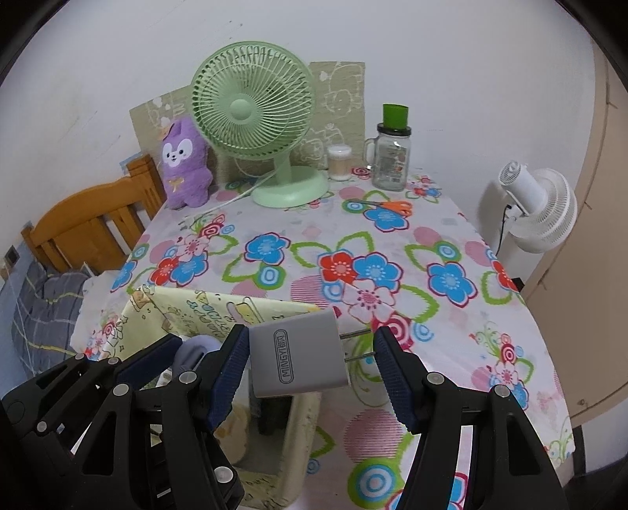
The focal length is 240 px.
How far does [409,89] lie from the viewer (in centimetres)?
43.3

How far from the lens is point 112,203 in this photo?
0.533 meters

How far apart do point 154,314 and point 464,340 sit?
36.0 centimetres

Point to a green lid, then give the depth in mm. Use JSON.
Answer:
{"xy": [396, 117], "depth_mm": 378}

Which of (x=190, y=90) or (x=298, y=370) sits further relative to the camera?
(x=190, y=90)

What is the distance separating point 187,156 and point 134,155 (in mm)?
232

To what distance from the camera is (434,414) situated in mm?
54

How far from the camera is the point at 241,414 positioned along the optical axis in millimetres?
174

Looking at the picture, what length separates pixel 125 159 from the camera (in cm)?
48.6

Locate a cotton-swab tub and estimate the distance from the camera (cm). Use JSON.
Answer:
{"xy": [340, 163], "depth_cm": 50.5}

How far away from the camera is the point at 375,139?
0.436m

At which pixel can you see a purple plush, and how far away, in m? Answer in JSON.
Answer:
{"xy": [185, 168], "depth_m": 0.453}

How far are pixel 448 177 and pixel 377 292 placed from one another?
1.774ft

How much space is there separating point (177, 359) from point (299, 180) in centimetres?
45.2

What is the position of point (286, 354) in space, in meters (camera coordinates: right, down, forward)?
(-0.012, 0.040, 0.107)

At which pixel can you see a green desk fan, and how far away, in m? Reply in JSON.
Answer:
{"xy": [255, 113], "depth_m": 0.298}

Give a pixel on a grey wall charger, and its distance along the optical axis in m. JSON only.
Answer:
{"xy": [298, 357], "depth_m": 0.106}

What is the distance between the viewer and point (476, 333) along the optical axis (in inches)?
9.63

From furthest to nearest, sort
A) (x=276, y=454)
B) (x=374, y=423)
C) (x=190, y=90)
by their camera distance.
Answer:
(x=190, y=90) → (x=374, y=423) → (x=276, y=454)

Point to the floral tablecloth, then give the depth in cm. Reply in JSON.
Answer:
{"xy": [393, 274], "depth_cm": 32.4}

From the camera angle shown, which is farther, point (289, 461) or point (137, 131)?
point (137, 131)

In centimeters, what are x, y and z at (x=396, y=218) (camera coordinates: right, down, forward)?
(15.3, -9.1, 41.4)

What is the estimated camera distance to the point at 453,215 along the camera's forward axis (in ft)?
1.370
